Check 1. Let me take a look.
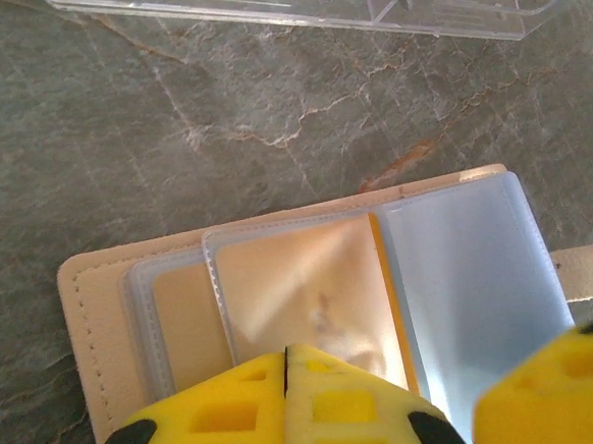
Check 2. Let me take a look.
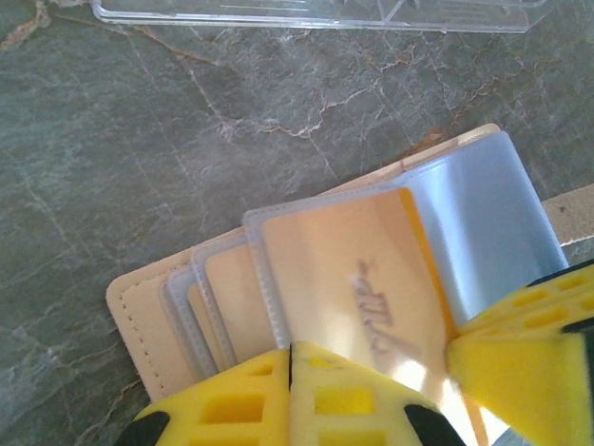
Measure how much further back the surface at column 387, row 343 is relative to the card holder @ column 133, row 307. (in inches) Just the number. 0.8
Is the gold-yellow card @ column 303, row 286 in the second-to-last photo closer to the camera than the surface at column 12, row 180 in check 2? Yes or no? no
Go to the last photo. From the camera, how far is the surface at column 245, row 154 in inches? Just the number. 4.3
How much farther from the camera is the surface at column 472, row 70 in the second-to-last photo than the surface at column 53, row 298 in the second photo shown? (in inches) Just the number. 3.4
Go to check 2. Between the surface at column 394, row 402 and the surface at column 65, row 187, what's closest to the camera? surface at column 394, row 402
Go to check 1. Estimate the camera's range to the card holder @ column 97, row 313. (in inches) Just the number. 3.3
